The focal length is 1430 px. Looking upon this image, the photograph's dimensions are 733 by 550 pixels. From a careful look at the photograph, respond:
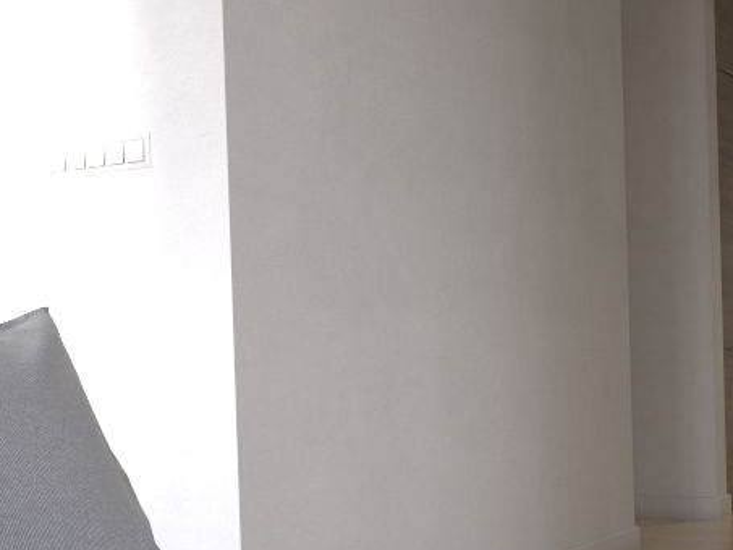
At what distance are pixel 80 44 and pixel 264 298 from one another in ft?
2.49

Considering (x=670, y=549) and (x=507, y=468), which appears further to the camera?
(x=670, y=549)

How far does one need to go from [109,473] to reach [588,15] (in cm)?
397

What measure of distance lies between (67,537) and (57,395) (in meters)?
0.19

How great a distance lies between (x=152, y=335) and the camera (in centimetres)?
331

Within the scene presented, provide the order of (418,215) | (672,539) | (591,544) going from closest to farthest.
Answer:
(418,215) → (591,544) → (672,539)

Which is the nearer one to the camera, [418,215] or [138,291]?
[138,291]

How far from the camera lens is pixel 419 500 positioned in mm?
3907

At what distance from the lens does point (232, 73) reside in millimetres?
3252

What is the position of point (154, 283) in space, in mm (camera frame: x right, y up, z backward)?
(-490, -21, -3312)

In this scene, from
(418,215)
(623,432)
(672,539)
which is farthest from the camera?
(672,539)

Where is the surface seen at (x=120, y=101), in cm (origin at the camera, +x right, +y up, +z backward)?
(-57, 40, -337)

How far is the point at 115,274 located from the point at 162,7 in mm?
622

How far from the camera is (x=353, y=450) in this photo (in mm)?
3618

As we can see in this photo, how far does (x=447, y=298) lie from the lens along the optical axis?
4.11 metres

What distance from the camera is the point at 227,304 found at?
3205mm

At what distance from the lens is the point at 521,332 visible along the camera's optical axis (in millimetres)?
4548

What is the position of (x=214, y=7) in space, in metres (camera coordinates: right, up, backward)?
(-0.34, 0.59, -3.24)

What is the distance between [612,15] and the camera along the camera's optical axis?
539 cm

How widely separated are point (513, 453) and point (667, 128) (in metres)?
2.48

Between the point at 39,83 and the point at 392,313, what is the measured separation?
108 centimetres

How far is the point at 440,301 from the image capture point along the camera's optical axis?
4.08 metres
